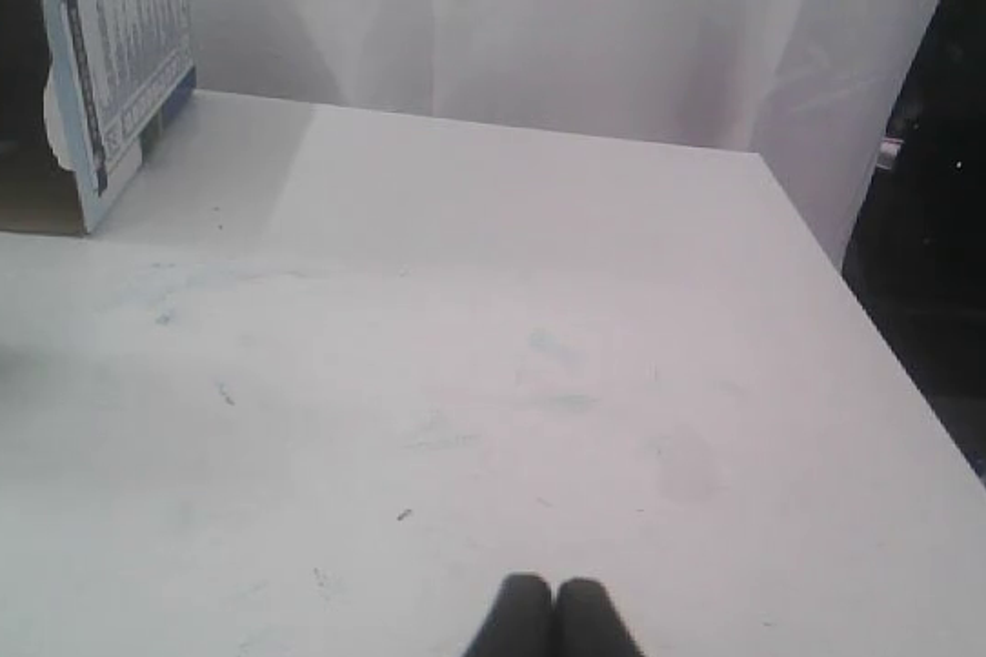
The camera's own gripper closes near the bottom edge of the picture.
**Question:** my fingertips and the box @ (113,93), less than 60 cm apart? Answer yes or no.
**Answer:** Yes.

